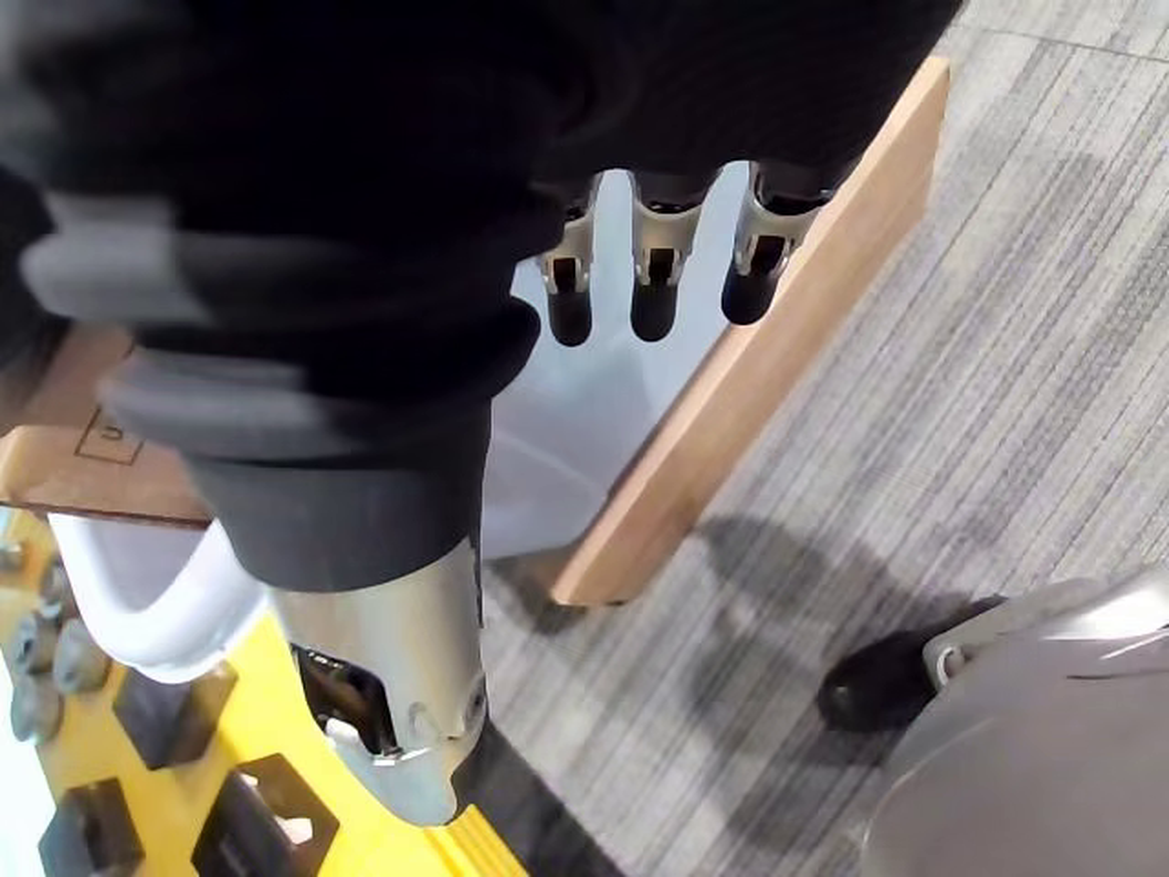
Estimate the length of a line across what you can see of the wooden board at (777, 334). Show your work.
Real size ≈ 51.4 cm
Endpoints: (563, 602), (940, 132)
Size in pixels = sqrt((940 - 563)^2 + (602 - 132)^2) = 603 px
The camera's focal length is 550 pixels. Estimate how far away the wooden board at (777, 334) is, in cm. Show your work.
Depth = focal length * real size / size in pixels = 550 * 51.4 / 603 = 46.9 cm
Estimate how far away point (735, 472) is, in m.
0.615
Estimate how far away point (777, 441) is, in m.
0.601
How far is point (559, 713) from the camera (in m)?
0.661
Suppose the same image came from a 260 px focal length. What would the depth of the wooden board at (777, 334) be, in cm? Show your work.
Depth = focal length * real size / size in pixels = 260 * 51.4 / 603 = 22.2 cm
